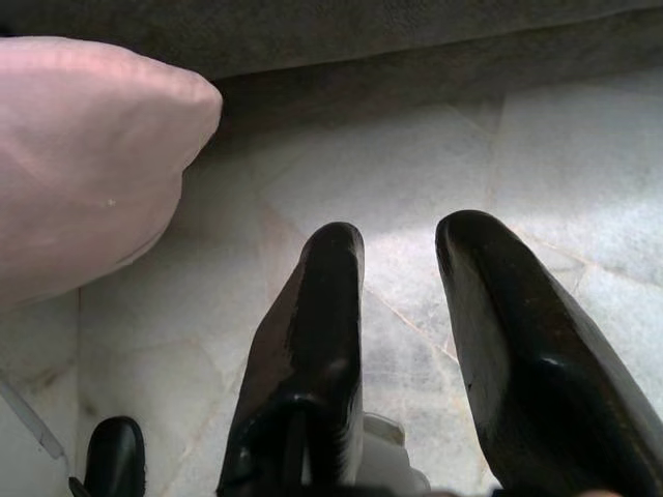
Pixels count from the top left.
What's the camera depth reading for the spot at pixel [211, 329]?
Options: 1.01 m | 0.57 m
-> 0.57 m
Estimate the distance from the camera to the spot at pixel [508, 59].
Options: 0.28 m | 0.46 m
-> 0.46 m
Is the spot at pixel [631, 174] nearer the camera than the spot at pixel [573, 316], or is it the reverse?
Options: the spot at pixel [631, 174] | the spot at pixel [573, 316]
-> the spot at pixel [573, 316]
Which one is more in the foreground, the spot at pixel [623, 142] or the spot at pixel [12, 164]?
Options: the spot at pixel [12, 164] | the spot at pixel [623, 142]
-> the spot at pixel [12, 164]
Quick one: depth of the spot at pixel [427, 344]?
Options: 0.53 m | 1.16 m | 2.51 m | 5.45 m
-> 0.53 m
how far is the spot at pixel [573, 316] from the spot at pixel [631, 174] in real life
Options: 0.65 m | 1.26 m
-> 0.65 m
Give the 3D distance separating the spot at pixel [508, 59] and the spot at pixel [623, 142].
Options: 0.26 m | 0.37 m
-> 0.26 m
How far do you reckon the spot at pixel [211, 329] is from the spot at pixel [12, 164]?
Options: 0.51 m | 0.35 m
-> 0.35 m
